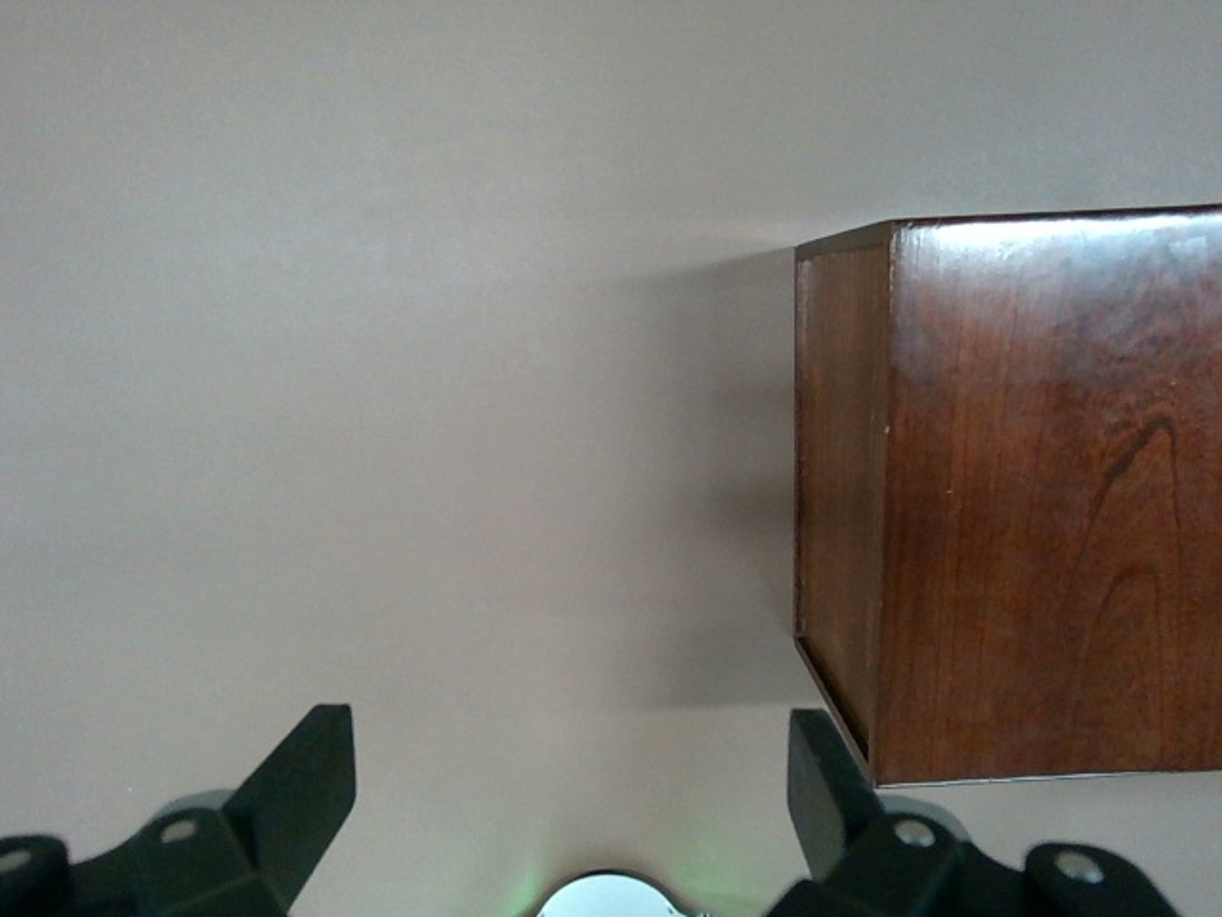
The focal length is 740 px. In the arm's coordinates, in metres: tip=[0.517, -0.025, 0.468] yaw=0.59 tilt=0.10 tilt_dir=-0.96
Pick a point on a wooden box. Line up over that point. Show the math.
Wooden box: pixel (1007, 577)
Spot straight below the gripper: (603, 437)
Offset right in the image ~ 0.240 m
Offset up in the image ~ -0.058 m
Image right, in the arm's axes = (cos(yaw), sin(yaw)) = (cos(0.59), sin(0.59)) = (0.831, 0.556)
Image up, in the arm's axes = (-sin(yaw), cos(yaw)) = (-0.556, 0.831)
Move = offset right * image right + offset up * image up = 0.240 * (0.831, 0.556) + (-0.058) * (-0.556, 0.831) = (0.232, 0.085) m
New position = tip + move = (0.517, -0.025) + (0.232, 0.085) = (0.749, 0.060) m
Length of the move = sqrt(0.232**2 + 0.085**2) = 0.247 m
Lined up before moving (within 0.02 m)? 0.247 >= 0.02, so no
